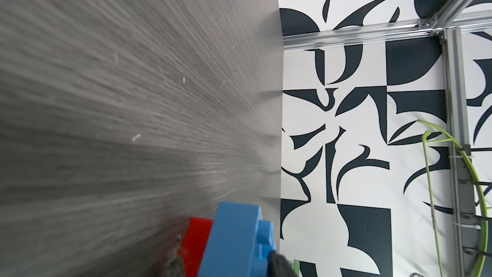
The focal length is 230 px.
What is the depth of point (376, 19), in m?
0.654
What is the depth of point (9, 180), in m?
0.044
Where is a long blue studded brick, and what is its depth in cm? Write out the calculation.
Pixel: (232, 276)
Edges: (200, 266), (266, 271)
Span in pixels = √((266 − 200)² + (271 − 266)²) = 66 px
Physical span ≈ 2.4 cm
Depth = focal length × physical span ÷ span in pixels = 230 × 2.4 ÷ 66 = 8.4 cm
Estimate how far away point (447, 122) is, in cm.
60.1
